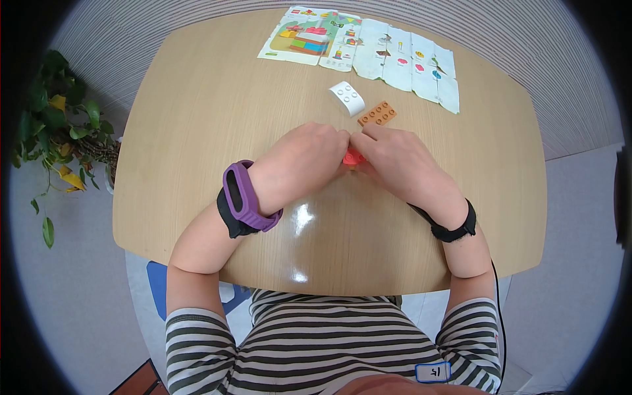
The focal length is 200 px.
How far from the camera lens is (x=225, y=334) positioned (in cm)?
17.5

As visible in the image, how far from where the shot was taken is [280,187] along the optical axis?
0.561ft

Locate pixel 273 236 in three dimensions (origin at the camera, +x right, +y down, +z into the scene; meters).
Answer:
(-0.069, 0.056, 0.294)

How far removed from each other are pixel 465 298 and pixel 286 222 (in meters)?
0.303

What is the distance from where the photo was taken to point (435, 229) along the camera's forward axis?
217 mm

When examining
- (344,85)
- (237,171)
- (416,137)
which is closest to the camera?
(237,171)

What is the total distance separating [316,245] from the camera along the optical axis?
0.295 m

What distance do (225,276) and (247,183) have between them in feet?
0.685

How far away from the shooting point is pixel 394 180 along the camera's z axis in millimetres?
186

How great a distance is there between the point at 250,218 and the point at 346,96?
236mm

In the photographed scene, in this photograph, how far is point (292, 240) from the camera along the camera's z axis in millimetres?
294

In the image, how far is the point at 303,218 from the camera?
29.7 centimetres

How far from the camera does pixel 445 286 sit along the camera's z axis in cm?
30.0

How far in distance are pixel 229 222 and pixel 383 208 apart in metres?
0.219

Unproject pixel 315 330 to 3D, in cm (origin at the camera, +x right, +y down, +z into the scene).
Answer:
(-0.5, 16.0, 21.0)

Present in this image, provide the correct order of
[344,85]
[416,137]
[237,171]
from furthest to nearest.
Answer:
[344,85], [416,137], [237,171]

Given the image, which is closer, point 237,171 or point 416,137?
point 237,171

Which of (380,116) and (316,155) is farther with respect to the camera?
(380,116)

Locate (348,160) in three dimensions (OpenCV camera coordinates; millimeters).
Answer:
(37, -49, 255)

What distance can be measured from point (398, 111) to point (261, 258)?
1.085 feet

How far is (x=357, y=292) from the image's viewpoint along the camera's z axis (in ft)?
0.965

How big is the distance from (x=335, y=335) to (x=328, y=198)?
191 mm
